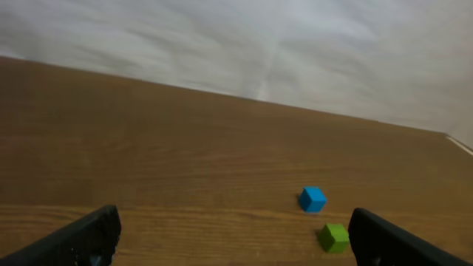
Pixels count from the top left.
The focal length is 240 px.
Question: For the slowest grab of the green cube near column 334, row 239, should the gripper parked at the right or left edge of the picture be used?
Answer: left

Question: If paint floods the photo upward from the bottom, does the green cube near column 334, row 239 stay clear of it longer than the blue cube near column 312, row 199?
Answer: no

